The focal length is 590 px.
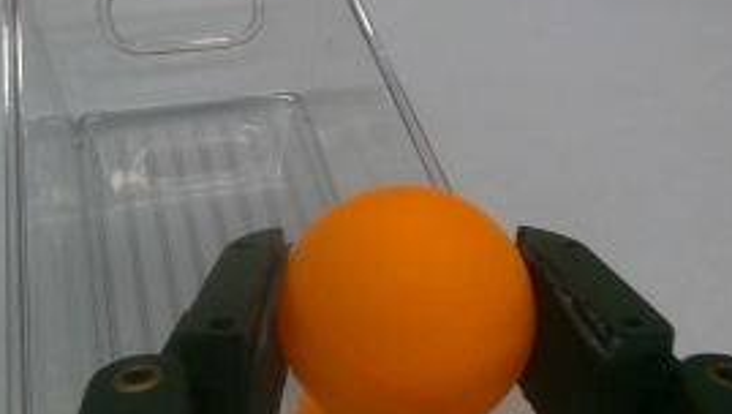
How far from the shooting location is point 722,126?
0.298 metres

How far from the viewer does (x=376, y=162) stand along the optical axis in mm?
247

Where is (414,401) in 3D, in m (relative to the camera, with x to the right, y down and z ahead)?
(0.006, 0.025, 0.076)

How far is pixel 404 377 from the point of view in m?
0.074

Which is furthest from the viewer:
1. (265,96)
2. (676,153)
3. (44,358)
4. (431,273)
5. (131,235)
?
(676,153)

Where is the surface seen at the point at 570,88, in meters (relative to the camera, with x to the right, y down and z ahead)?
(0.099, -0.057, 0.295)

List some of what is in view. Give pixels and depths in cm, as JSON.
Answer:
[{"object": "orange ball", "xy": [406, 311], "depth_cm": 7.0}]

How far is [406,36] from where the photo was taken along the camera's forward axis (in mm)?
298

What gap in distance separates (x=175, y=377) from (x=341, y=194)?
16.9cm

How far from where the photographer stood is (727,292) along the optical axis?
238mm

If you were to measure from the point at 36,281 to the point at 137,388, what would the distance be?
151 millimetres

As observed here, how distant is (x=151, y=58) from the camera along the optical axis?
0.223m

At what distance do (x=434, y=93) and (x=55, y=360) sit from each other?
0.623 feet

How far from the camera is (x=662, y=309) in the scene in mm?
228

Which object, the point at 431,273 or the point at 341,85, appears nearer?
the point at 431,273

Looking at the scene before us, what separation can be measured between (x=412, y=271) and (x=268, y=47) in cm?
22.7

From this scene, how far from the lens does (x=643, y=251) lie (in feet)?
0.797

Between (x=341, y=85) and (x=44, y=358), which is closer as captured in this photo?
(x=44, y=358)
